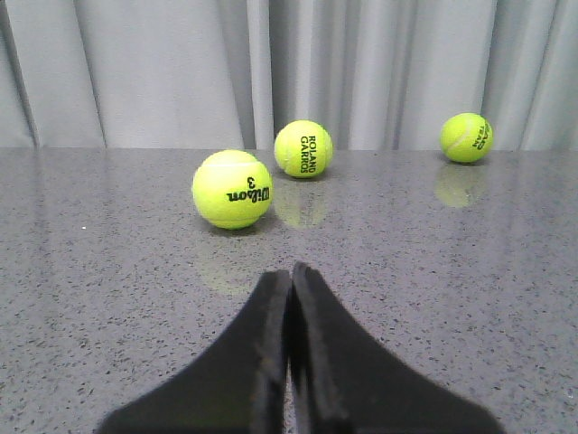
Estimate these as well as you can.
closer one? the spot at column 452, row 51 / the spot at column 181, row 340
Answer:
The spot at column 181, row 340
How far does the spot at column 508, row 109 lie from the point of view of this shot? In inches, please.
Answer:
25.8 inches
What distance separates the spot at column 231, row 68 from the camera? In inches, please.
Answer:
23.9 inches
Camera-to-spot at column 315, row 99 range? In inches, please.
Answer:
24.5 inches
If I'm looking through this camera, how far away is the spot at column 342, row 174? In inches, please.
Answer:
21.3 inches
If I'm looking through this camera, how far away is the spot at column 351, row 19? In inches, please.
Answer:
23.7 inches
